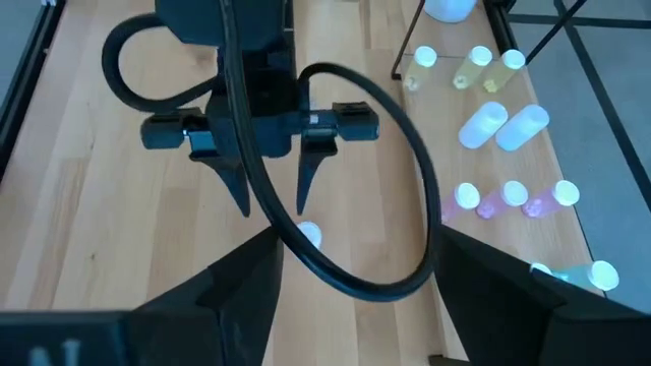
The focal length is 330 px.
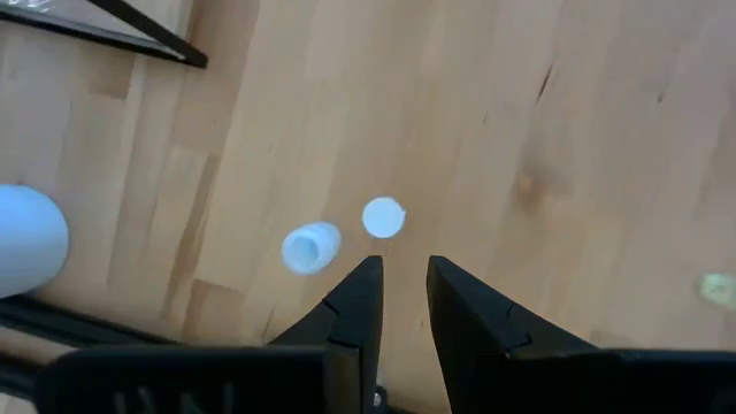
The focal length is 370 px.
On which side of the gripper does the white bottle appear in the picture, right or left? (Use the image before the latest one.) Right.
